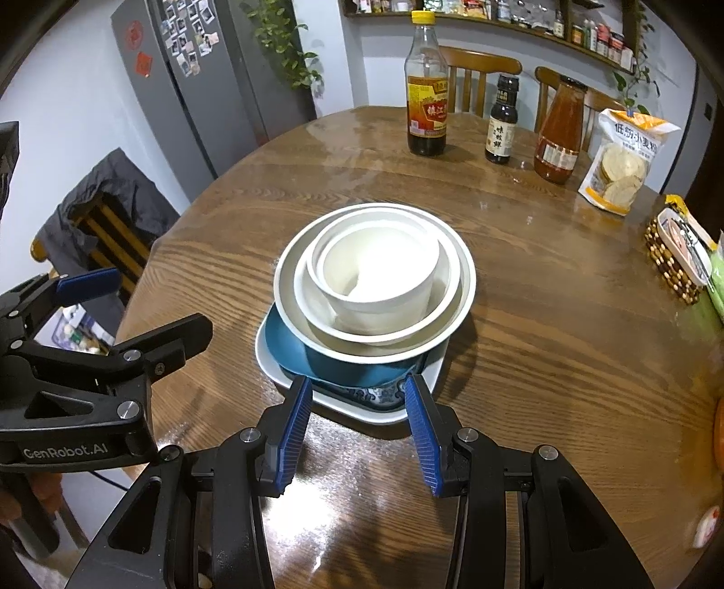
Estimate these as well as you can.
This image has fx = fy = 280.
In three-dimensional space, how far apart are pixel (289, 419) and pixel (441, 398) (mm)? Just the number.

151

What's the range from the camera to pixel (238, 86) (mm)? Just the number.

786

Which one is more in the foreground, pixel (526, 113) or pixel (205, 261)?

pixel (205, 261)

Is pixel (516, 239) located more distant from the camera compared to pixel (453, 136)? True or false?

false

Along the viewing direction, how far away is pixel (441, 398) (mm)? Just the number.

206

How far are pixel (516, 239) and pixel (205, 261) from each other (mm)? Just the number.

389

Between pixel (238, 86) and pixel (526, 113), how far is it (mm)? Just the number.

1314

